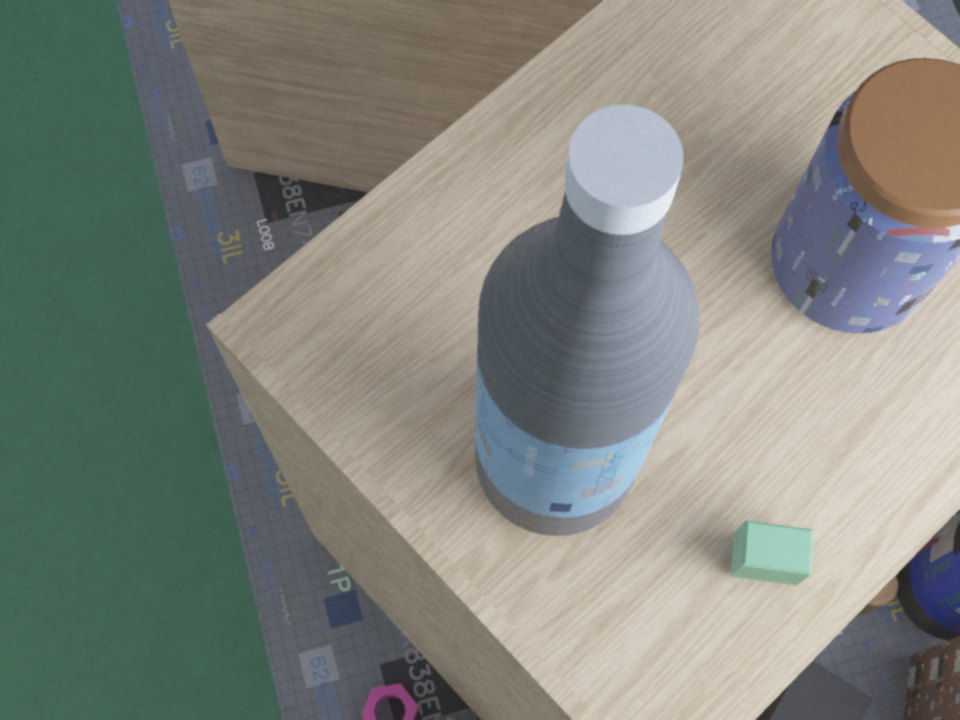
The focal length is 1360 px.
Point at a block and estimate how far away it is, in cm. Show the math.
Location: (772, 553)
Endpoints: (733, 547), (811, 558)
Span in the image = sqrt((811 - 733)**2 + (558 - 547)**2) = 79 px
True span ~ 3.4 cm
Distance from the camera = focal length * true span / span in the image = 1360 * 3.4 / 79 = 58.5 cm
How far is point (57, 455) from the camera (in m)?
1.773
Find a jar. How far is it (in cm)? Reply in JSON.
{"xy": [877, 202], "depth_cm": 54.7}
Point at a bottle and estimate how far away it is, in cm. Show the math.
Location: (585, 332)
Endpoints: (487, 273), (687, 366)
Span in the image = sqrt((687 - 487)**2 + (366 - 273)**2) = 221 px
True span ~ 7.4 cm
Distance from the camera = focal length * true span / span in the image = 1360 * 7.4 / 221 = 45.5 cm
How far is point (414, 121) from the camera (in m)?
1.082
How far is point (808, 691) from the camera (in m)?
1.027
